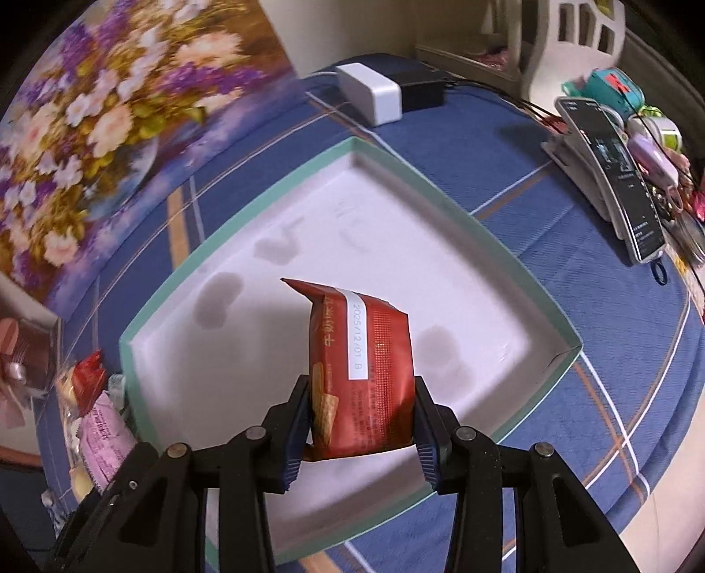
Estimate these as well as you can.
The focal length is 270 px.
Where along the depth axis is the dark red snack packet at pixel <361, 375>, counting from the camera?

approx. 96 mm

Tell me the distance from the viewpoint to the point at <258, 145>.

approx. 275 mm

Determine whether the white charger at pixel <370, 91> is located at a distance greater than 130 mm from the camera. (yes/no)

yes

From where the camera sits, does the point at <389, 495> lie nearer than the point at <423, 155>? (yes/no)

yes

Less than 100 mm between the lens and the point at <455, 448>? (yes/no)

yes

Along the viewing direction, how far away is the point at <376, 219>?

approx. 199 mm

